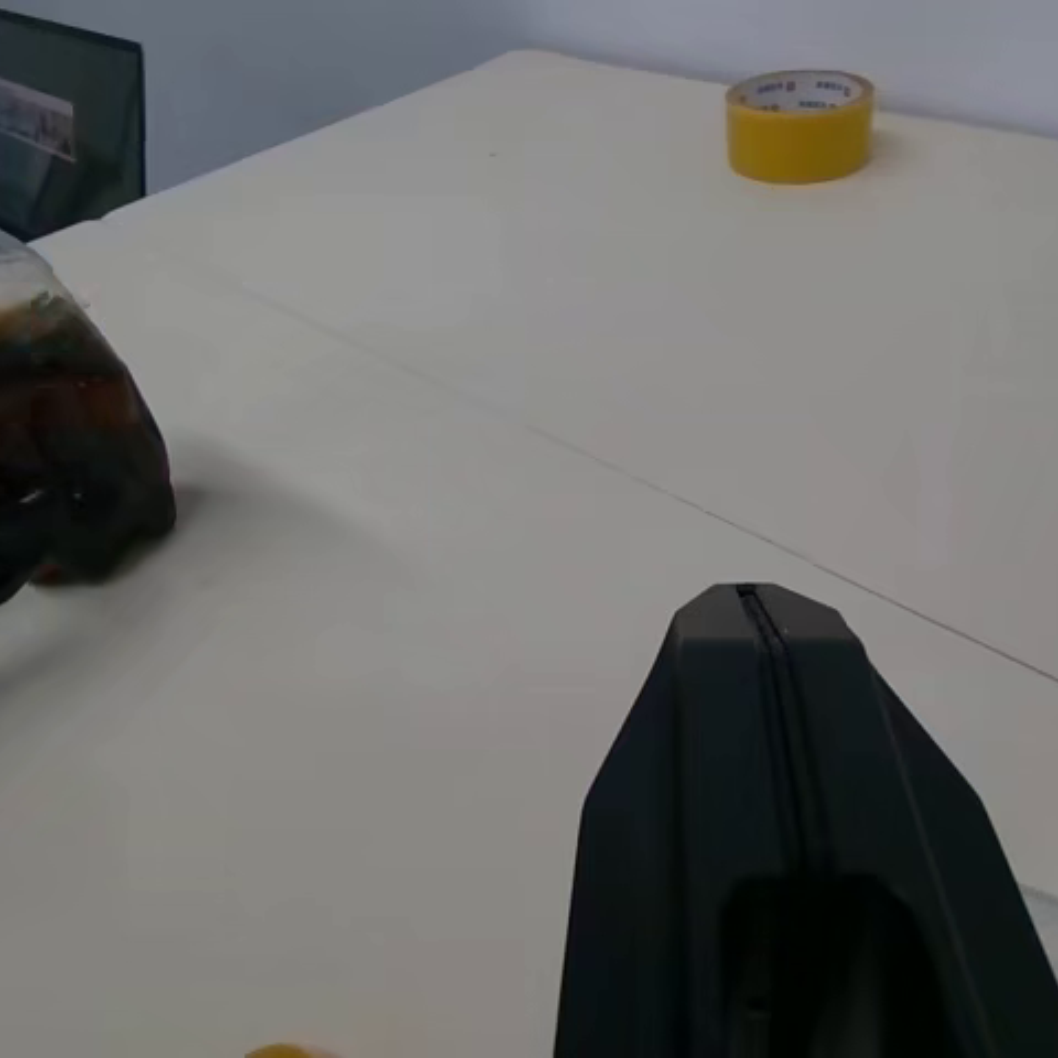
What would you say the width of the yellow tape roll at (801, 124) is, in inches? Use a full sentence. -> Width-wise, the yellow tape roll at (801, 124) comes in at 3.3 in.
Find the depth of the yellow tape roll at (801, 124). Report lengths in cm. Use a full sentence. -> The estimated depth of the yellow tape roll at (801, 124) from the camera is 47.9 cm.
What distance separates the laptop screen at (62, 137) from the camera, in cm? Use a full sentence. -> From where the picture was taken, the laptop screen at (62, 137) is about 83.0 cm away.
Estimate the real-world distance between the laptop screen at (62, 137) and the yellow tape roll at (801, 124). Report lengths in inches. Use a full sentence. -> The 3D distance between the laptop screen at (62, 137) and the yellow tape roll at (801, 124) comes to 29.9 in.
